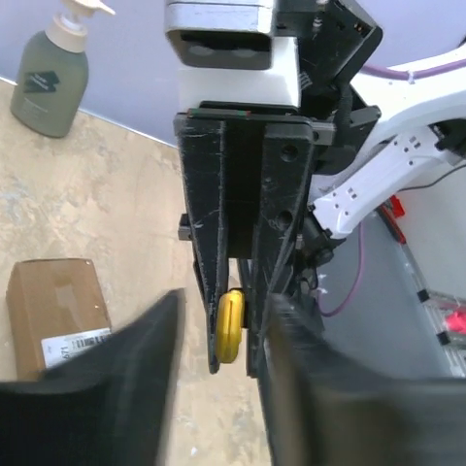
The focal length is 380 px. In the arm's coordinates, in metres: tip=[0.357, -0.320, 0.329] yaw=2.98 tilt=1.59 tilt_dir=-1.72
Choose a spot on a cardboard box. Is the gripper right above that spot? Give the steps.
Cardboard box: pixel (54, 296)
Going straight down, the gripper lands at: (59, 463)
Offset right in the image ≈ -0.057 m
Offset up in the image ≈ 0.121 m
Image right, in the arm's axes = (cos(yaw), sin(yaw)) = (cos(2.98), sin(2.98)) = (-0.987, 0.161)
Image up, in the arm's axes = (-sin(yaw), cos(yaw)) = (-0.161, -0.987)
Move = offset right × image right + offset up × image up = -0.057 × (-0.987, 0.161) + 0.121 × (-0.161, -0.987) = (0.037, -0.129) m
Target = tip + move = (0.357, -0.320) + (0.037, -0.129) = (0.394, -0.449) m
Distance to move = √(0.037² + (-0.129)²) = 0.134 m
Lined up (within 0.02 m)? 0.134 ≥ 0.02, so no
